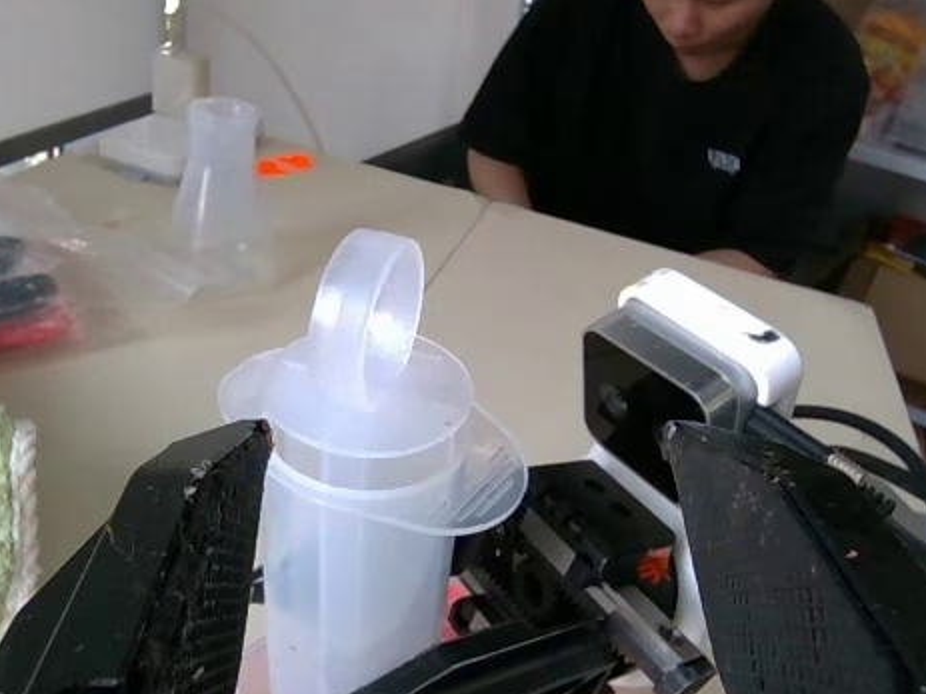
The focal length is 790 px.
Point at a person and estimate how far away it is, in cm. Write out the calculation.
Location: (699, 81)
Edge pixels: (525, 14), (865, 108)
Size in pixels = sqrt((865 - 525)^2 + (108 - 14)^2) = 353 px
Physical size ≈ 43.2 cm
Depth = focal length * physical size / size in pixels = 790 * 43.2 / 353 = 96.7 cm
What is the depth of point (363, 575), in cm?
14.9
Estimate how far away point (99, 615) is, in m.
0.063
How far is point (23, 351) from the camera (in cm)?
49.0
